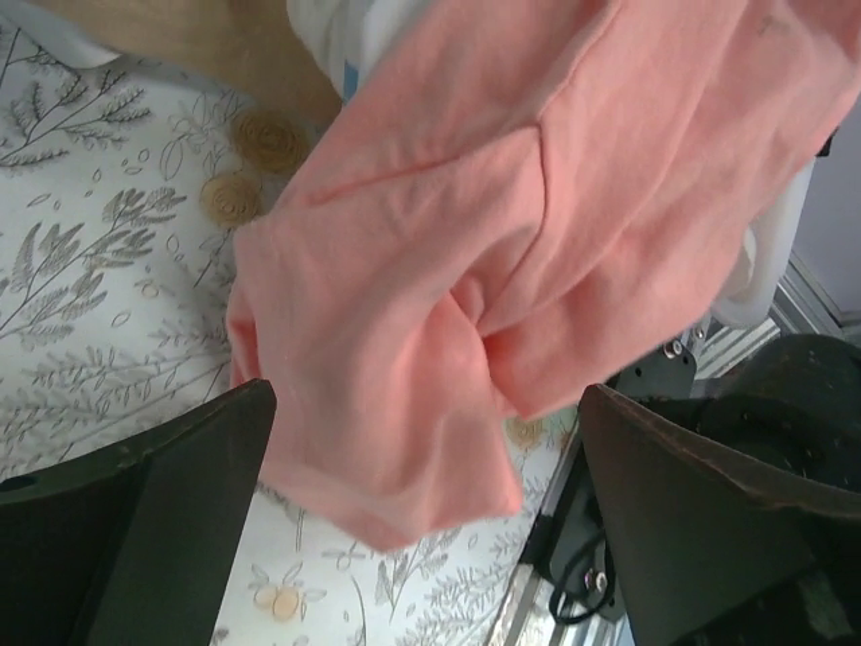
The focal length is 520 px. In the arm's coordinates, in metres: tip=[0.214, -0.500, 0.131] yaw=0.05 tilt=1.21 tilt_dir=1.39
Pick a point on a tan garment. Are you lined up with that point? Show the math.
Tan garment: pixel (234, 41)
Spot straight below the gripper: (403, 399)
Offset right in the image ≈ -0.053 m
Offset up in the image ≈ 0.154 m
Image right, in the arm's axes = (cos(yaw), sin(yaw)) = (cos(0.05), sin(0.05)) = (0.999, 0.050)
Image up, in the arm's axes = (-sin(yaw), cos(yaw)) = (-0.050, 0.999)
Move = offset right × image right + offset up × image up = -0.053 × (0.999, 0.050) + 0.154 × (-0.050, 0.999) = (-0.061, 0.151) m
Target = tip + move = (0.214, -0.500) + (-0.061, 0.151) = (0.153, -0.349) m
Distance to move = √((-0.061)² + 0.151²) = 0.163 m
Lined up (within 0.02 m)? 0.163 ≥ 0.02, so no
